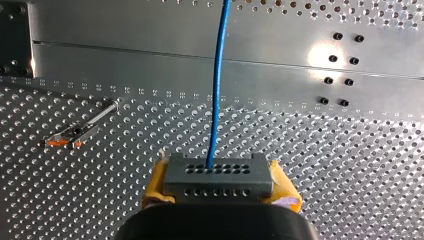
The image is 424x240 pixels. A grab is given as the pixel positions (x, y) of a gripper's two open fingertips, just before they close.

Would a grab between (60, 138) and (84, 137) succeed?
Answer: No

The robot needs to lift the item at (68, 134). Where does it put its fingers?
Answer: [[70, 116], [73, 152]]

